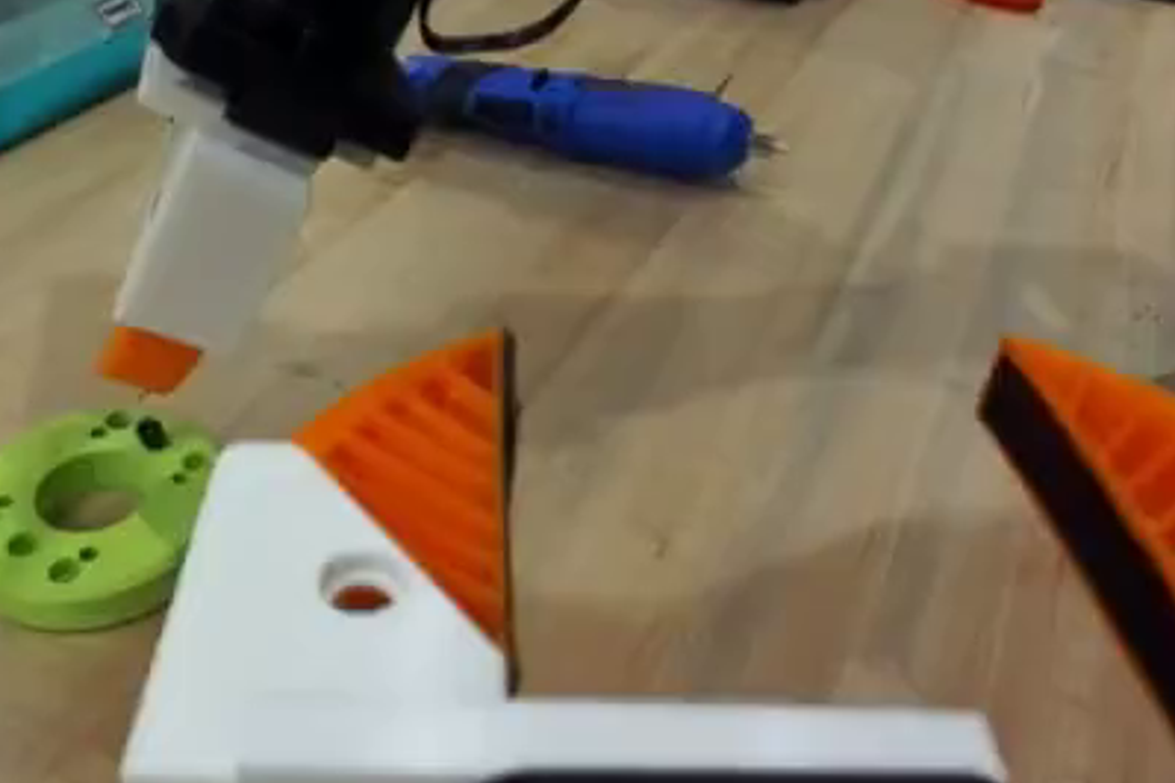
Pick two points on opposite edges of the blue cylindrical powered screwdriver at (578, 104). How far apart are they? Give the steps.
Real size ≈ 4.6 cm
Edges: (570, 158), (584, 74)
Size in pixels = √((584 - 570)² + (158 - 74)²) = 85 px
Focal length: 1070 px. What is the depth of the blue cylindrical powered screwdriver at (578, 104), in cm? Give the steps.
Distance from the camera = focal length × real size / size in pixels = 1070 × 4.6 / 85 = 57.9 cm
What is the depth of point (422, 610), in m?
0.138
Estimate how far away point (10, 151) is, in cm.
58.7
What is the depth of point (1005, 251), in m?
0.533
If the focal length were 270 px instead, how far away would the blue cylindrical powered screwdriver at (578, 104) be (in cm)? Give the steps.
Distance from the camera = focal length × real size / size in pixels = 270 × 4.6 / 85 = 14.6 cm
